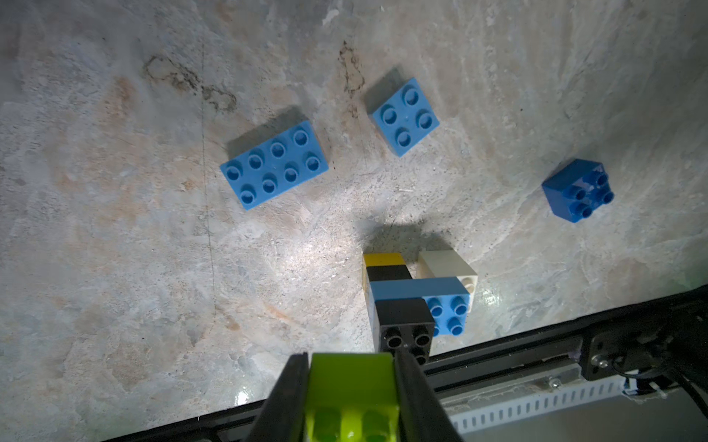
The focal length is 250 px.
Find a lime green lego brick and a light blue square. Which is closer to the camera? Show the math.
Lime green lego brick: pixel (350, 394), depth: about 7.4 cm
Light blue square: pixel (405, 116), depth: about 15.5 cm
Compare the depths: 7.4 < 15.5
Closer: lime green lego brick
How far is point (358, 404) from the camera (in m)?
0.072
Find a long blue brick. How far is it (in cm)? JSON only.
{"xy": [274, 164], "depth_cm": 16.1}
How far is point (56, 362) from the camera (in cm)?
22.6
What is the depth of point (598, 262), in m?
0.231
